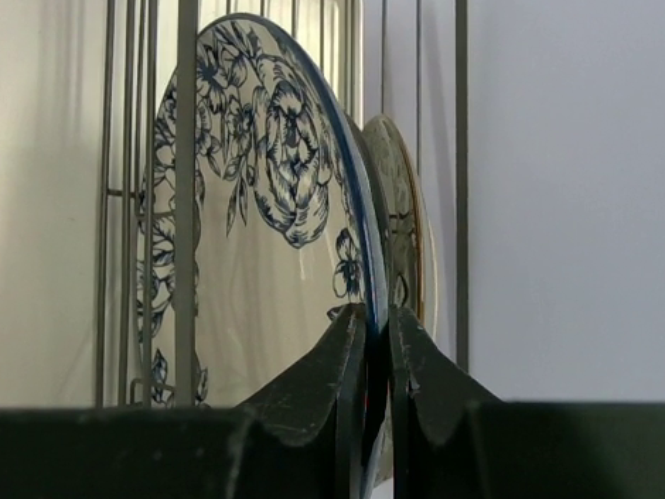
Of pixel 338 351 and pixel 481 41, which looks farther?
pixel 481 41

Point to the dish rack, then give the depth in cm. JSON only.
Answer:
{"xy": [460, 116], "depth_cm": 41.2}

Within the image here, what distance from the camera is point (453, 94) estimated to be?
0.422 meters

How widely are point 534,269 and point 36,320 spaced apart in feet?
0.960

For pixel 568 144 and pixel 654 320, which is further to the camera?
pixel 568 144

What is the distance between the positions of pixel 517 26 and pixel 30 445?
1.408 feet

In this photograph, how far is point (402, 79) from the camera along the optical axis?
0.453 m

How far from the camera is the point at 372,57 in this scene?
1.553 ft

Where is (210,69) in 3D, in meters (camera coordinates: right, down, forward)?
(-0.045, -0.067, 0.210)

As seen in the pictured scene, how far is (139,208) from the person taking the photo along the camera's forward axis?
1.024ft

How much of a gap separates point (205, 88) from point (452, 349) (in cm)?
26.3

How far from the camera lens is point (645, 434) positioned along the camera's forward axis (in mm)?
31

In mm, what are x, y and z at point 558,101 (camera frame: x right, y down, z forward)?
(155, -102, 370)

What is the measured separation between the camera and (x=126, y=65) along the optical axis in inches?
12.47

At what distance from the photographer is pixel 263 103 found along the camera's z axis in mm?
189

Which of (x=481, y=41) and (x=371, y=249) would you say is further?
(x=481, y=41)

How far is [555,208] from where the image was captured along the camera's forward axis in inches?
14.31

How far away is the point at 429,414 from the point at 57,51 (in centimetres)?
28.9
